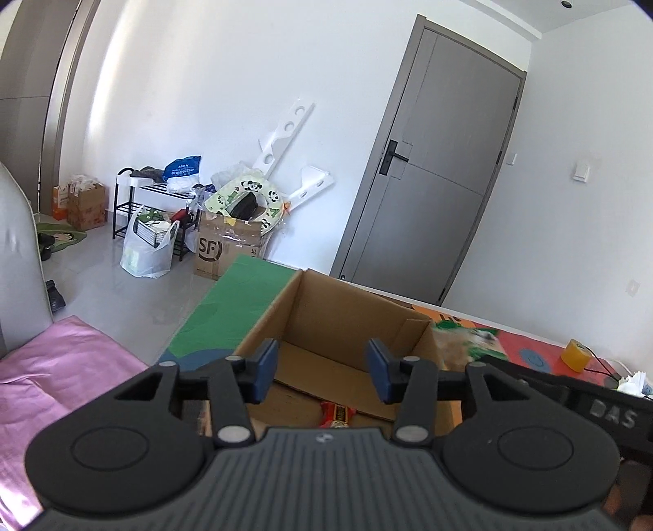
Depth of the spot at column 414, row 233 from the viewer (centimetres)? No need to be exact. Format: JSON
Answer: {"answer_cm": 194}
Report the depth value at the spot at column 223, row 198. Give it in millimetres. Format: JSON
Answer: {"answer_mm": 1525}
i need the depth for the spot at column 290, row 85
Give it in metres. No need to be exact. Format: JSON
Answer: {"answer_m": 1.58}
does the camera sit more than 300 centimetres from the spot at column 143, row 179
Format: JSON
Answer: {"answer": false}
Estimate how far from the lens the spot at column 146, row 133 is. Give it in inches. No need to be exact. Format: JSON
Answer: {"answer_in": 67}
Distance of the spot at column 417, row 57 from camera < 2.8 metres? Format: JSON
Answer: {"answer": true}
